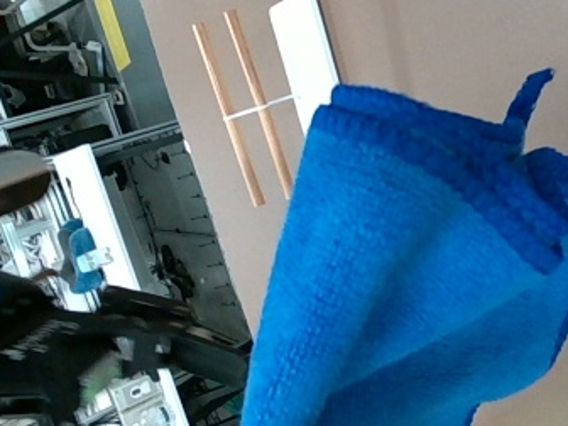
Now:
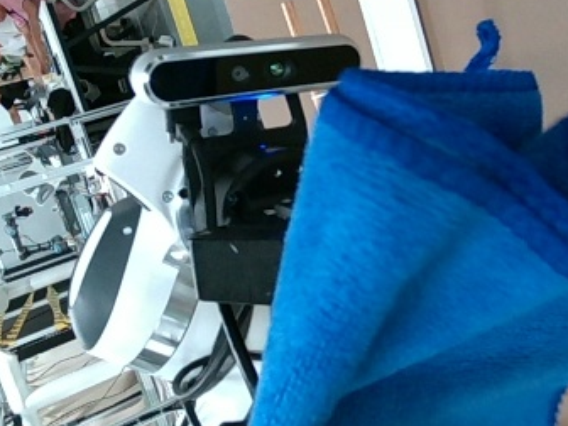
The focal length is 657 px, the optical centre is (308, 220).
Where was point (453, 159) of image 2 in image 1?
moved
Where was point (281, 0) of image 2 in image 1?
[193, 21]
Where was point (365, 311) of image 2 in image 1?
moved
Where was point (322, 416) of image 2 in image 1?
moved
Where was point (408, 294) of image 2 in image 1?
moved
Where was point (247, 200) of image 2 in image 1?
moved
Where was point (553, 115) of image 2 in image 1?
hidden
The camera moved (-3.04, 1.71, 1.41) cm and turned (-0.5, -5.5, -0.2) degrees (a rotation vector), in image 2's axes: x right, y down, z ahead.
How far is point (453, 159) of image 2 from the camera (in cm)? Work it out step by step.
In image 1: it moved, so can't triangulate
Estimated depth: about 12.2 cm
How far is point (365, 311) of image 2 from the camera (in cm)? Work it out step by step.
In image 1: it moved, so can't triangulate
Estimated depth: about 12.8 cm
